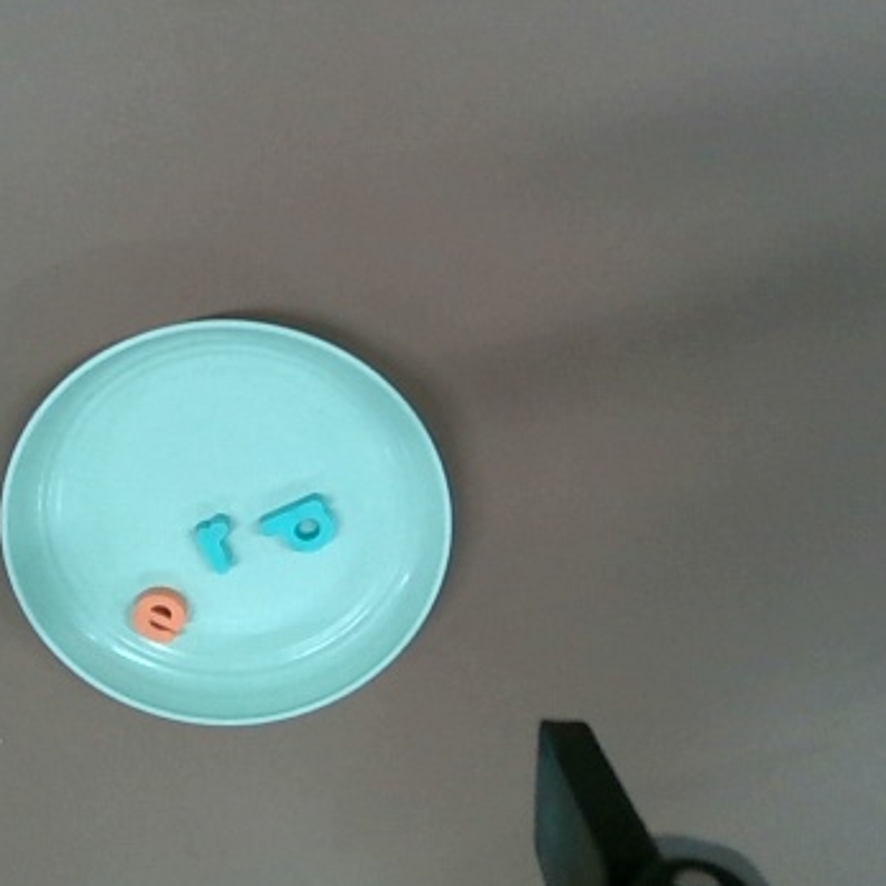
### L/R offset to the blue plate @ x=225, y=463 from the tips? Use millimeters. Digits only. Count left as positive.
+32

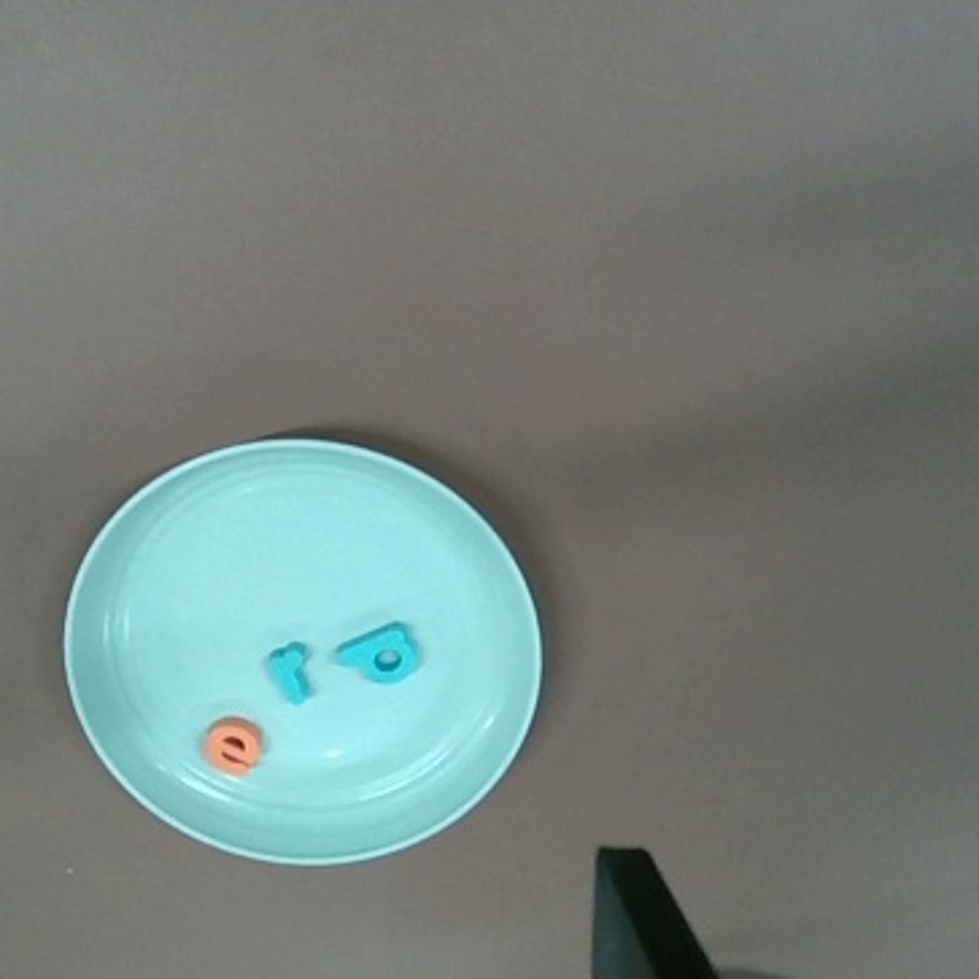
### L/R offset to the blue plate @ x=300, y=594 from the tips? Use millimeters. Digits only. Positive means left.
+16

